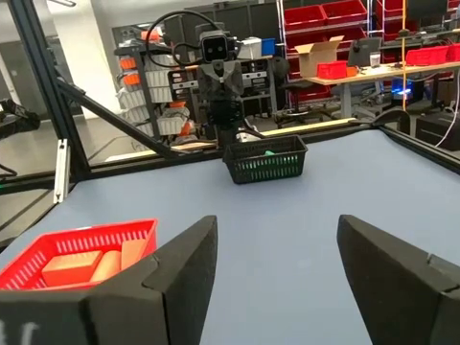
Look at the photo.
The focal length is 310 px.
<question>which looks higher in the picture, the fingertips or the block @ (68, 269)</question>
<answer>the fingertips</answer>
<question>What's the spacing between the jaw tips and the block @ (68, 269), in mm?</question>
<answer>319</answer>
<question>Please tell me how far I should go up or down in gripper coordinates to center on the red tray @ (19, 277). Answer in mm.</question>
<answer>down: 159</answer>
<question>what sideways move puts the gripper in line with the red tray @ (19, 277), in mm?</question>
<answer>left: 250</answer>
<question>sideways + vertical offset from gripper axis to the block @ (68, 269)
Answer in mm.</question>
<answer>left: 207, down: 161</answer>
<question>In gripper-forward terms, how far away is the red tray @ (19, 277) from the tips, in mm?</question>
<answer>167</answer>
